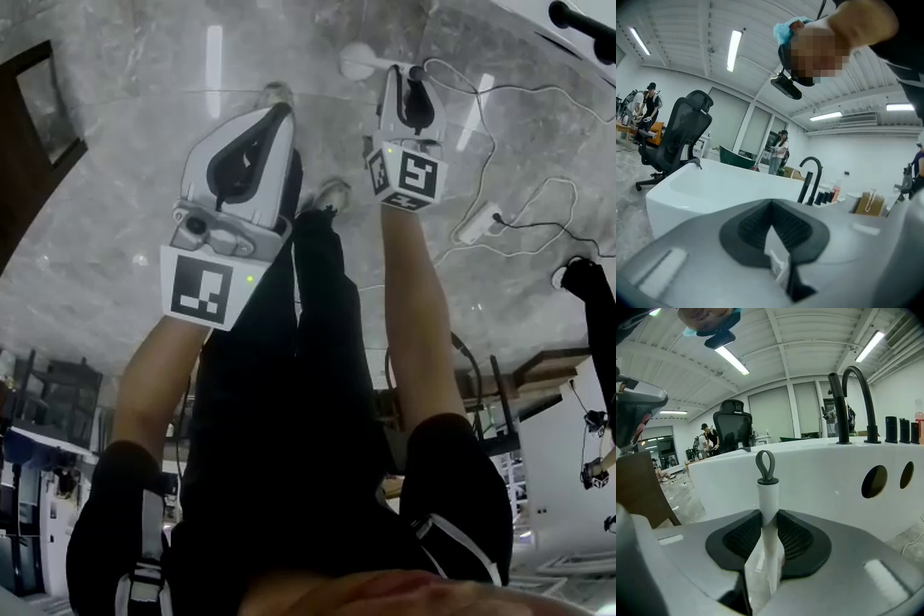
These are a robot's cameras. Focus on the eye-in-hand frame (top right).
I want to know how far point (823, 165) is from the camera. 348.5 cm.
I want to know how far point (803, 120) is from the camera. 380.5 cm.
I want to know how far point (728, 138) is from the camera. 302.9 cm.
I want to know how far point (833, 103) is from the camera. 202.7 cm.
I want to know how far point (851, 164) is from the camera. 249.4 cm.
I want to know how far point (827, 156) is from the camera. 340.3 cm.
